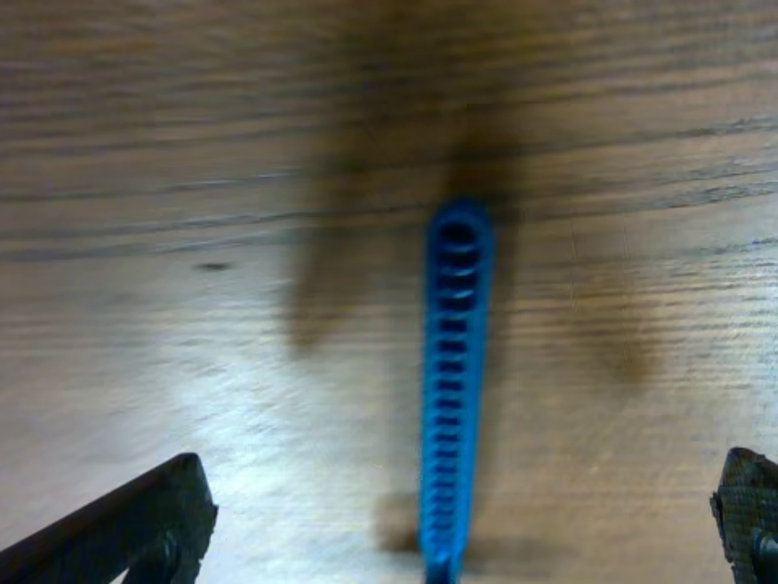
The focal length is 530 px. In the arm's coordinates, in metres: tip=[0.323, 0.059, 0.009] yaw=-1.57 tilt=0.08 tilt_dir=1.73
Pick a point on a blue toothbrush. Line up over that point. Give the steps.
Blue toothbrush: pixel (461, 242)
Where the gripper would land: (467, 434)
Gap right in the picture: about -0.001 m
Gap up in the picture: about 0.041 m
Picture right, in the arm's axes = (cos(yaw), sin(yaw)) = (cos(-1.57), sin(-1.57)) = (0.001, -1.000)
Picture up, in the arm's axes = (-sin(yaw), cos(yaw)) = (1.000, 0.001)
Move = gap right * picture right + gap up * picture up = -0.001 * (0.001, -1.000) + 0.041 * (1.000, 0.001) = (0.041, 0.001) m
Target = tip + move = (0.323, 0.059) + (0.041, 0.001) = (0.364, 0.060) m
Length of the move = sqrt(0.041^2 + 0.001^2) = 0.041 m
Lined up already (within 0.02 m)? 0.041 >= 0.02, so no
